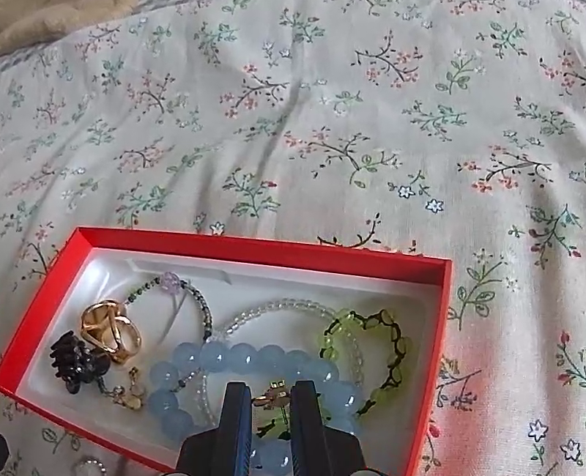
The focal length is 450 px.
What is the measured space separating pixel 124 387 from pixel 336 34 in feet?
1.040

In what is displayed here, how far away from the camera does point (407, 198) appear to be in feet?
0.789

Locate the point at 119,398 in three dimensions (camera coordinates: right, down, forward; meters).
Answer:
(-0.070, 0.064, 0.165)

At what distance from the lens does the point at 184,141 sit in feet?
1.146

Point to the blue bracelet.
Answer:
(212, 373)

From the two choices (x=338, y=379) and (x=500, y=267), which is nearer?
(x=338, y=379)

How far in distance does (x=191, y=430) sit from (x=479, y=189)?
0.190 m

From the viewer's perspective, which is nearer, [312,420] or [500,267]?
[312,420]

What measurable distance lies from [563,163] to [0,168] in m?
0.496

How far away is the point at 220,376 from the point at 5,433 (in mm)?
154

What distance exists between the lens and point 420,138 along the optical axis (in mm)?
281

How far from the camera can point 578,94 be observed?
277 millimetres

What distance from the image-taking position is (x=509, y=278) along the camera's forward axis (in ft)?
0.644

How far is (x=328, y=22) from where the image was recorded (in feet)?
1.175

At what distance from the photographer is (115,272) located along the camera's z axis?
21.1 centimetres

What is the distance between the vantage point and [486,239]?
0.696ft

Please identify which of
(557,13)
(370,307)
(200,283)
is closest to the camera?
(370,307)

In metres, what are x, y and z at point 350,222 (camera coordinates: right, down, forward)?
(0.030, -0.008, 0.237)
